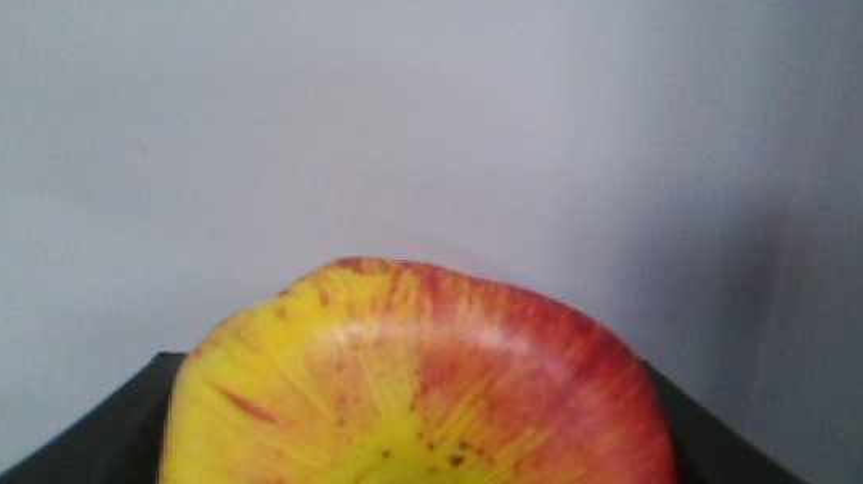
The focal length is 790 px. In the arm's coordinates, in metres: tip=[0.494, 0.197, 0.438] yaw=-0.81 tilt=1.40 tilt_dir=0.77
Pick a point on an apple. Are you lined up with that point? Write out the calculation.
Apple: pixel (424, 455)
Where the gripper would land if it went straight down: (405, 408)
Gap right in the picture ≈ 0.003 m
Gap up in the picture ≈ -0.023 m
Picture right, in the arm's axes = (cos(yaw), sin(yaw)) = (cos(-0.81), sin(-0.81)) = (0.689, -0.724)
Picture up, in the arm's axes = (-sin(yaw), cos(yaw)) = (0.724, 0.689)
Move = gap right × picture right + gap up × picture up = 0.003 × (0.689, -0.724) + (-0.023) × (0.724, 0.689) = (-0.015, -0.018) m
Target = tip + move = (0.494, 0.197) + (-0.015, -0.018) = (0.479, 0.179) m
Distance to move = √((-0.015)² + (-0.018)²) = 0.023 m
Lined up (within 0.02 m)? 0.023 ≥ 0.02, so no
